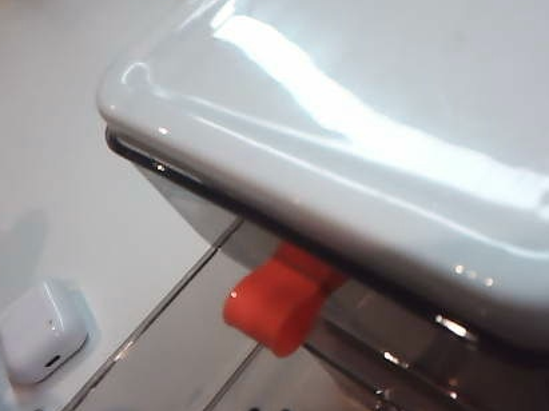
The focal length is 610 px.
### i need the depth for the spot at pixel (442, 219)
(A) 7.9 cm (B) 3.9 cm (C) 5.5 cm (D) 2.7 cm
A

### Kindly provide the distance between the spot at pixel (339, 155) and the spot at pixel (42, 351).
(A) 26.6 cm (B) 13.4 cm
A

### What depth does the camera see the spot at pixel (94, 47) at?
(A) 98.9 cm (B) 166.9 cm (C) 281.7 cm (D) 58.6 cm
D

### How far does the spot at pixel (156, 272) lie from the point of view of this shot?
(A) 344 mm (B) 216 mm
A

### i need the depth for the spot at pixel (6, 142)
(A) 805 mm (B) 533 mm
B

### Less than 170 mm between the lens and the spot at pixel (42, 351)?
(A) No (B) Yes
A

